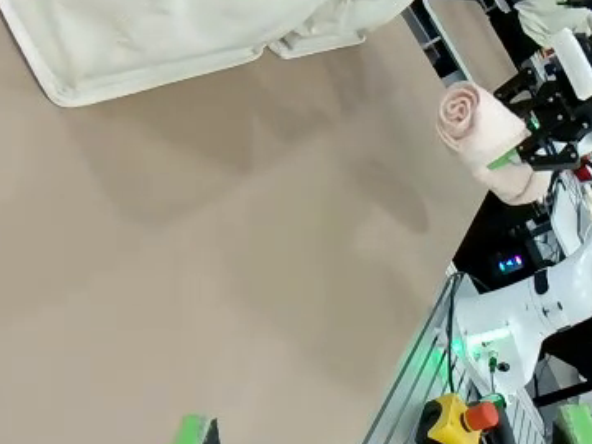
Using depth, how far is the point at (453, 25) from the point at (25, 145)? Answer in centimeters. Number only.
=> 189.0
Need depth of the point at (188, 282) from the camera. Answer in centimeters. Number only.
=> 38.3
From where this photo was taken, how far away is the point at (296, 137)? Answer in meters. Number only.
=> 0.575
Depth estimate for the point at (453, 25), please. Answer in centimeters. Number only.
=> 196.1
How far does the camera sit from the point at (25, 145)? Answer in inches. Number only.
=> 12.8
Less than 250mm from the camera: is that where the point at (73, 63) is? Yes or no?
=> no
